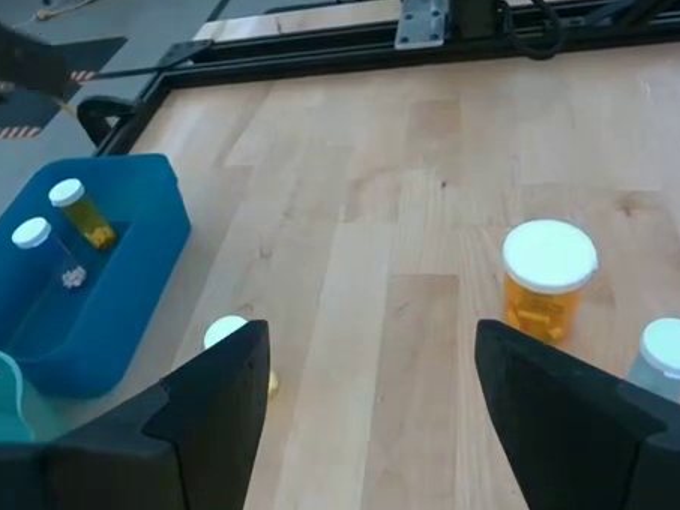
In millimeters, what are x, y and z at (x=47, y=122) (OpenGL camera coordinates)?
(-1501, 680, -2450)

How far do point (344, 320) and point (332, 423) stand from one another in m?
0.071

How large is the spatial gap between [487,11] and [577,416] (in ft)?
1.652

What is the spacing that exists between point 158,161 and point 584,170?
33.3cm

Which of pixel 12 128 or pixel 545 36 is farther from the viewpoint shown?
pixel 12 128

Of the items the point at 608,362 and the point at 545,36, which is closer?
the point at 608,362

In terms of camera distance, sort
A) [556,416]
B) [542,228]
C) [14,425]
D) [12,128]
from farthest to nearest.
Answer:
[12,128]
[14,425]
[542,228]
[556,416]

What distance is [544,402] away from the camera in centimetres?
7.9

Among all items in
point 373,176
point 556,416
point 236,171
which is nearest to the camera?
point 556,416

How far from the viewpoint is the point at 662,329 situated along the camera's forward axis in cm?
21.8

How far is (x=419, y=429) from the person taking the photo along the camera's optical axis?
270 mm

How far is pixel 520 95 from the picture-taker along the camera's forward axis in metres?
0.453

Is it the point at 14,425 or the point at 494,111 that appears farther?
the point at 494,111

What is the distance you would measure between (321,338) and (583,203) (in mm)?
212

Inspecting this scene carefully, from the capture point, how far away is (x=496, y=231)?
35.2cm

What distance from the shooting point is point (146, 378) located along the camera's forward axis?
32.5 cm

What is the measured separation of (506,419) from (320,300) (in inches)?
9.99

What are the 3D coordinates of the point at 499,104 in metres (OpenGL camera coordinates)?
(0.146, 0.139, -0.450)

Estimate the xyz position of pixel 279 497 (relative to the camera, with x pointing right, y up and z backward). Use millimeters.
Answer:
(-32, -131, -259)

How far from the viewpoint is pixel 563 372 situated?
0.078 metres

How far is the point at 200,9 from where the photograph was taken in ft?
9.911

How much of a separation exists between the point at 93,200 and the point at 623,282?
415mm

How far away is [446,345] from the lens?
0.985 ft
